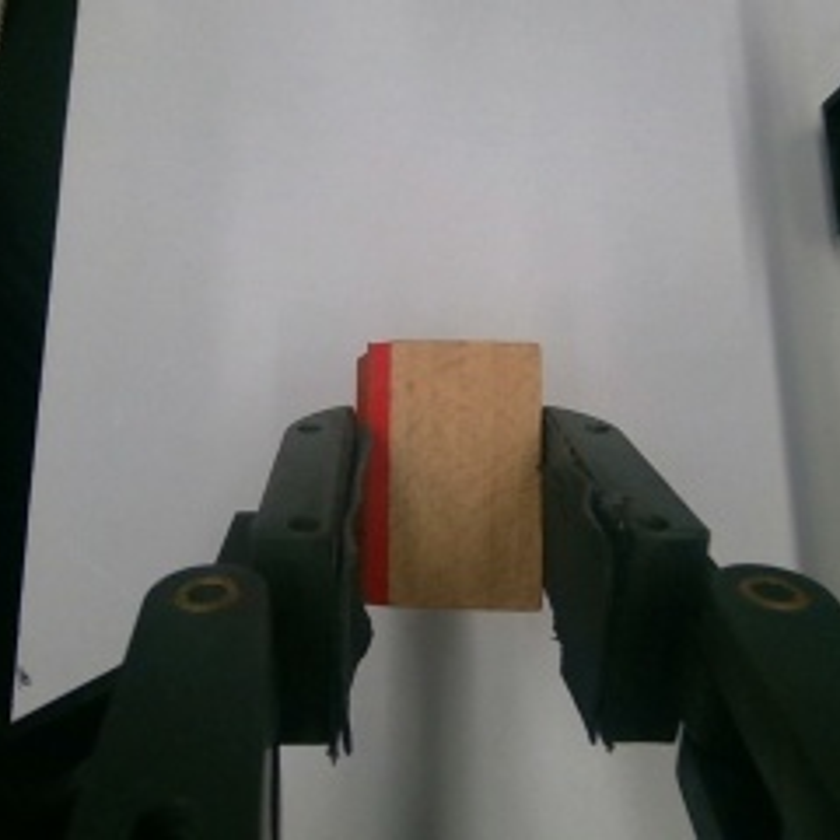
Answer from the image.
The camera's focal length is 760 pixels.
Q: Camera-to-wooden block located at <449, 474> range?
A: About 0.086m from the camera.
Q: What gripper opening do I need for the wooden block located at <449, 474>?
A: That'd be about 0.020m.
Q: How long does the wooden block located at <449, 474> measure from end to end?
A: Around 0.030m long.
